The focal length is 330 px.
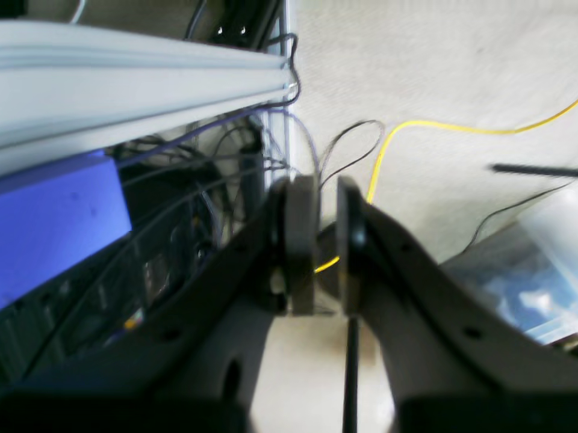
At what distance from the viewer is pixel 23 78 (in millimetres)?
149

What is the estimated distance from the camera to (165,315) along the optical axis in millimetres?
66

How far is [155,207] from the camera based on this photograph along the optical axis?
1.908 ft

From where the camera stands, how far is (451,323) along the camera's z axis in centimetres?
5.8

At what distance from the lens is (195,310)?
6.7cm

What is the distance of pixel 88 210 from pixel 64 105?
5.3 centimetres

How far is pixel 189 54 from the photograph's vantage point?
0.881 ft

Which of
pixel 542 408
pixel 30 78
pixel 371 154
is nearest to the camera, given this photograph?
pixel 542 408

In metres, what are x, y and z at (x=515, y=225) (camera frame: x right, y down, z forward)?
(0.486, 0.019, 0.660)

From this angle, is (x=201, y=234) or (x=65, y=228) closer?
(x=65, y=228)

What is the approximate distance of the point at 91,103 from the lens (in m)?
0.184

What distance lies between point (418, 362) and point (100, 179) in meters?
0.163

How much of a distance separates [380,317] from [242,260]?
0.126 ft

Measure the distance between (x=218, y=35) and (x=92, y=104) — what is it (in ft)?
0.964

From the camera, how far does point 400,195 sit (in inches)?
27.22

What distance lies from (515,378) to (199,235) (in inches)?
28.26

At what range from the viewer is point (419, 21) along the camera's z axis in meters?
0.556

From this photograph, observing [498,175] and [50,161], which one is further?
[498,175]

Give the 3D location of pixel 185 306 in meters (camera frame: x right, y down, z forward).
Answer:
(-0.020, 0.018, 0.069)

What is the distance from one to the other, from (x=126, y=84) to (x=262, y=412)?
1141mm

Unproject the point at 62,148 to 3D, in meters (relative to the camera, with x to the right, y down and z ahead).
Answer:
(-0.108, -0.033, 0.171)

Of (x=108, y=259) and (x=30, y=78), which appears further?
(x=108, y=259)

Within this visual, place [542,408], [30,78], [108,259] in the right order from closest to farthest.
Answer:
1. [542,408]
2. [30,78]
3. [108,259]
